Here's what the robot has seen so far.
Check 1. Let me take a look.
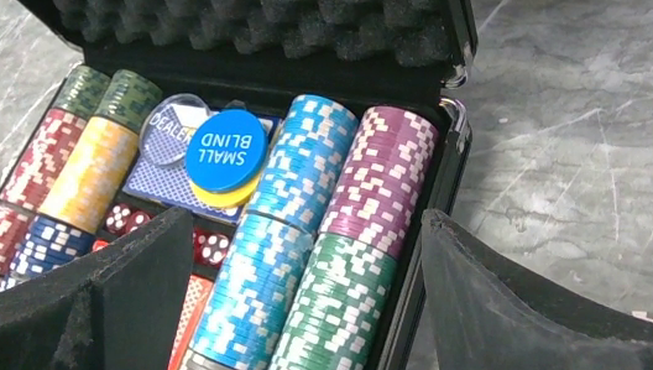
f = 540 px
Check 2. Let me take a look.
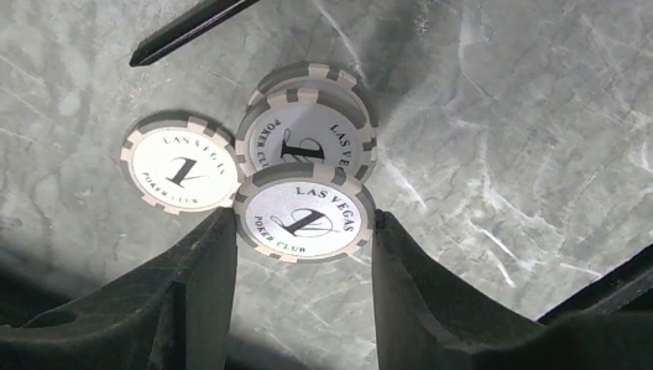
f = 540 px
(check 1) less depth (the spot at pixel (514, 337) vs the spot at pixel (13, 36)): The spot at pixel (514, 337)
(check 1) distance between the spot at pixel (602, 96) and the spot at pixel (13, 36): 20.4 in
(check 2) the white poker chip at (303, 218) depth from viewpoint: 5.4 in
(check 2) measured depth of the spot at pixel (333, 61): 5.9 in
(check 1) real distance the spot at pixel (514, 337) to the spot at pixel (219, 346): 7.4 in
